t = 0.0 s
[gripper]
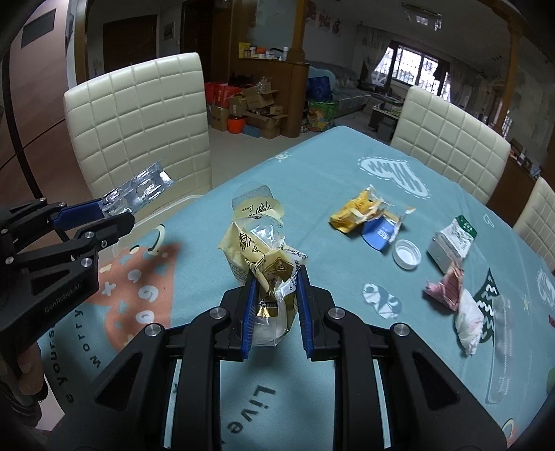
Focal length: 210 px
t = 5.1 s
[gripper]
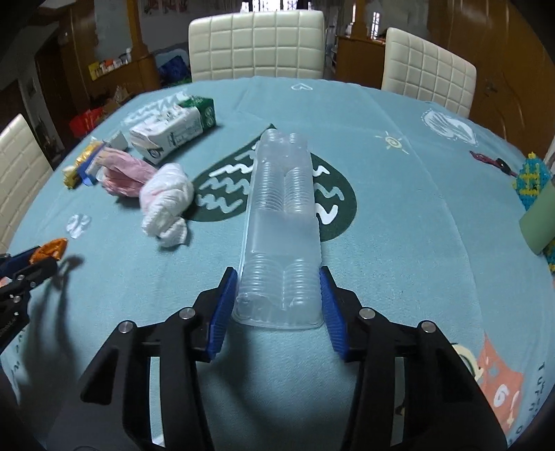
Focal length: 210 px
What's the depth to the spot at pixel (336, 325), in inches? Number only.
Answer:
3.1
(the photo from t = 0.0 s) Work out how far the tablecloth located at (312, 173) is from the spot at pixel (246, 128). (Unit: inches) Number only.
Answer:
84.4
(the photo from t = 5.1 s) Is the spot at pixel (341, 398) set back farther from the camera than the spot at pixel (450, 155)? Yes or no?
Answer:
no
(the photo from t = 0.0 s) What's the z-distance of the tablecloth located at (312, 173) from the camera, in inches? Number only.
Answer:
13.7
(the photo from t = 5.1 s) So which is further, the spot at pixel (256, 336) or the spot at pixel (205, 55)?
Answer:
spot at pixel (205, 55)
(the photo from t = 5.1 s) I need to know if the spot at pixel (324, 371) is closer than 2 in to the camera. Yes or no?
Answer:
no
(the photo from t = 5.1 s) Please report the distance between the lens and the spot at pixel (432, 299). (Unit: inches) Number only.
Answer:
4.5
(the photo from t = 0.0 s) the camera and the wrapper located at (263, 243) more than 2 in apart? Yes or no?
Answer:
yes
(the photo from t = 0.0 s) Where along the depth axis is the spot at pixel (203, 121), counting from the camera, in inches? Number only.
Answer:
21.8
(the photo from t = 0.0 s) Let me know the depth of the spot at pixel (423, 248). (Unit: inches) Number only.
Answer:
9.9
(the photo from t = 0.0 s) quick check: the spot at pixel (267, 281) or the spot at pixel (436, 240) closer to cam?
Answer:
spot at pixel (267, 281)
